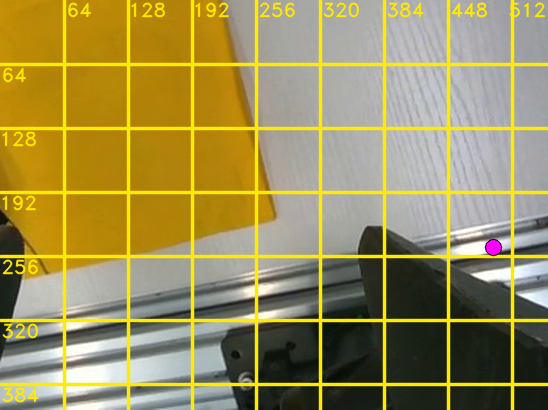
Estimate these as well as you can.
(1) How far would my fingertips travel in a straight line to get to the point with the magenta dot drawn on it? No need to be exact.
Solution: Straight-line range from the fingertips to the point with the magenta dot drawn on it: 300 millimeters.
